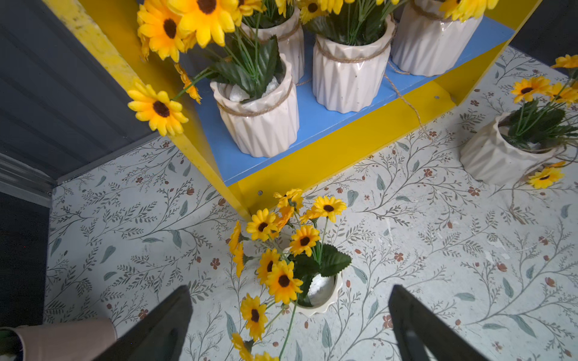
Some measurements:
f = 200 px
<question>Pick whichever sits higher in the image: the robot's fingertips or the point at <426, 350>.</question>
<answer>the robot's fingertips</answer>
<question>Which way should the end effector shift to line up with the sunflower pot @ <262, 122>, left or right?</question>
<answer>left</answer>
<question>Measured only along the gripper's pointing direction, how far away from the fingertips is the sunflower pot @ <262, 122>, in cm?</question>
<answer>14.4</answer>
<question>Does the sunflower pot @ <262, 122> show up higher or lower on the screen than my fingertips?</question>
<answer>higher</answer>
